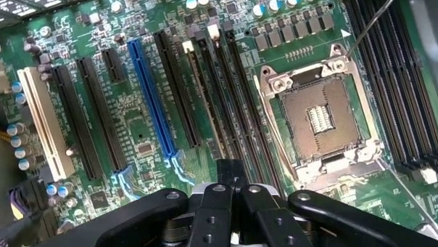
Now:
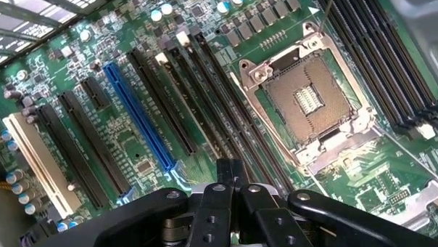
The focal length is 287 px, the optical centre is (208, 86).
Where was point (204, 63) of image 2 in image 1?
[227, 61]
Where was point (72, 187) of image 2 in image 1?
[71, 152]
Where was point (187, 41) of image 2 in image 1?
[217, 35]
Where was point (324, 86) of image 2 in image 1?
[339, 109]
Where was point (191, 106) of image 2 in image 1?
[206, 99]
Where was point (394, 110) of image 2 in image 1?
[401, 148]
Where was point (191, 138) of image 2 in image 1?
[197, 130]
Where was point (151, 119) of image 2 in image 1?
[162, 103]
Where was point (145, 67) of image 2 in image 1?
[169, 51]
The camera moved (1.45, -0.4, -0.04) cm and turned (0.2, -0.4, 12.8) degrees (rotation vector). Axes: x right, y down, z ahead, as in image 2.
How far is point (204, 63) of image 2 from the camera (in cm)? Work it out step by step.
Same point in image 1: (227, 61)
Lens distortion: small
Without the rotation = (227, 61) rotated by (-0.2, 0.4, -12.8) degrees = (223, 58)
Disparity in x = 223 - 204 = 19 px
Pixels from centre = 223 - 208 = 15 px
Depth = (focal length · move right - pixels from centre · move ahead) / disparity = (287 · 1.45 - 15 · (-0.04)) / 19 = (416.15 - (-0.6)) / 19 = 416.75 / 19 = 21.9 cm
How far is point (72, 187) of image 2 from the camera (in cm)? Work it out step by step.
Same point in image 1: (71, 152)
Lens distortion: small
Without the rotation = (71, 152) rotated by (-0.2, 0.4, -12.8) degrees = (91, 181)
Disparity in x = 91 - 72 = 19 px
Pixels from centre = 91 - 208 = -117 px
Depth = (focal length · move right - pixels from centre · move ahead) / disparity = (287 · 1.45 - (-117) · (-0.04)) / 19 = (416.15 - 4.68) / 19 = 411.47 / 19 = 21.7 cm
